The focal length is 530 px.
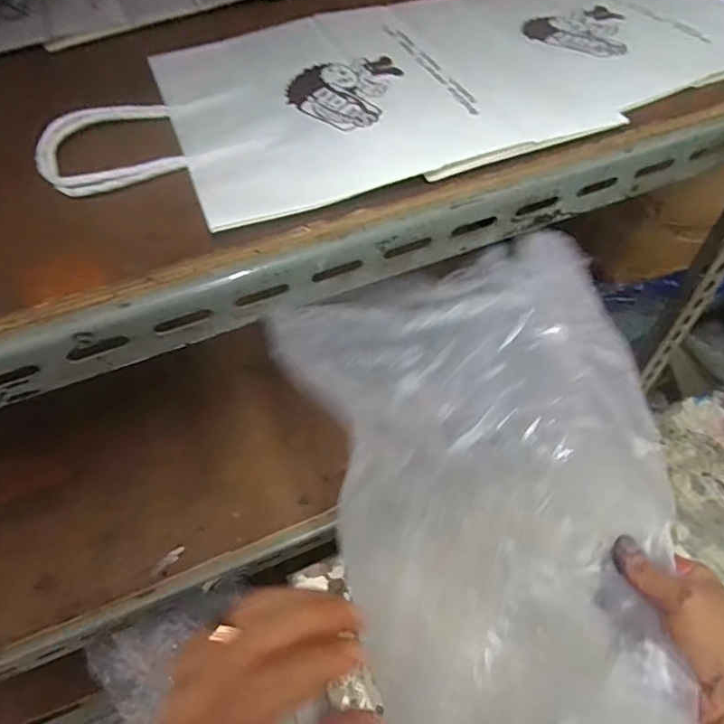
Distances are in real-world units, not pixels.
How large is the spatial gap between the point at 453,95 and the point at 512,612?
38.9 centimetres

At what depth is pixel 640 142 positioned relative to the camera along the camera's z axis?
373 millimetres

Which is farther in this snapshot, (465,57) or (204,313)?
(465,57)

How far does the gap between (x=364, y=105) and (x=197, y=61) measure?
154 millimetres

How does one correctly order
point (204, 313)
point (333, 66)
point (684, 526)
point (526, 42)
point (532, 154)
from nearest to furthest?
point (204, 313) < point (532, 154) < point (333, 66) < point (526, 42) < point (684, 526)

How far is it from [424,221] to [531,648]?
12.62 inches

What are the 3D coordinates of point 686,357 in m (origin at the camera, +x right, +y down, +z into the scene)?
(0.762, -0.010, 1.266)

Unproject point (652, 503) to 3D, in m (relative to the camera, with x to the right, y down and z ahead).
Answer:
(0.213, 0.104, 0.392)

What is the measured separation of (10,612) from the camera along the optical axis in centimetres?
54.9

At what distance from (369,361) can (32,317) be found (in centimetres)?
18.9

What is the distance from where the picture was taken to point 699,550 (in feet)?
2.039

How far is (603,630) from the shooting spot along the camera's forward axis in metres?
0.362

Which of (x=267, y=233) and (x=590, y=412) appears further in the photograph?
(x=590, y=412)

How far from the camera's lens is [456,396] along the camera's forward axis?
0.328m

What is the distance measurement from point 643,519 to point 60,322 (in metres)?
0.415

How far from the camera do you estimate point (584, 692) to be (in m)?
0.356

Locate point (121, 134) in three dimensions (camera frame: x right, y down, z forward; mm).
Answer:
(-177, -167, 390)

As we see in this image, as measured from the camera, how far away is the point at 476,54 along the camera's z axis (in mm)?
422

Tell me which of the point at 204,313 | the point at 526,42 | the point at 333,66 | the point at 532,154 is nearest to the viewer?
the point at 204,313

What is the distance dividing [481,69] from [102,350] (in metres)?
0.338

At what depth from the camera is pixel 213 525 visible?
616 millimetres

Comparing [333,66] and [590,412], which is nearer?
[590,412]

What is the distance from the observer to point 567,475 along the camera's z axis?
1.196 feet
